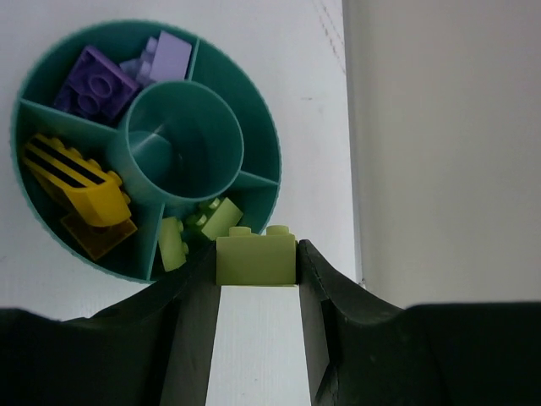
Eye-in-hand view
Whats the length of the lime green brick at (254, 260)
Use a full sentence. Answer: The length of the lime green brick at (254, 260) is about 3 cm.
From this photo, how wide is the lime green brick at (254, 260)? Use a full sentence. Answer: Side to side, the width of the lime green brick at (254, 260) is about 2 cm.
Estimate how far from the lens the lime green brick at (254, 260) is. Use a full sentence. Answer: The distance between the lens and the lime green brick at (254, 260) is 13 cm.
